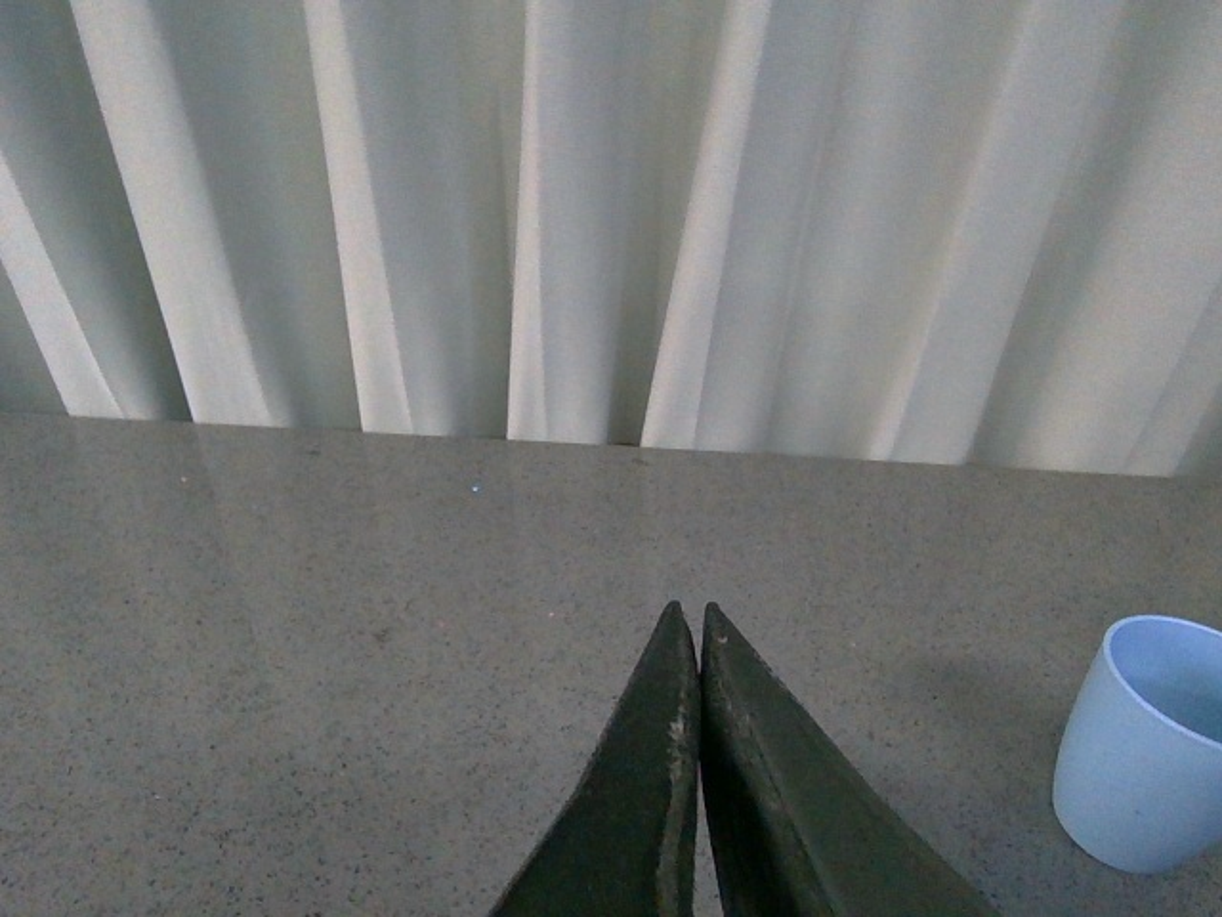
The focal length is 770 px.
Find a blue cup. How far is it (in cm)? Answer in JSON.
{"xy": [1146, 742], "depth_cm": 31.0}
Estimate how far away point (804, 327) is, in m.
0.62
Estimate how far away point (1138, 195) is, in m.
0.55
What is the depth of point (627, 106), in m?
0.53
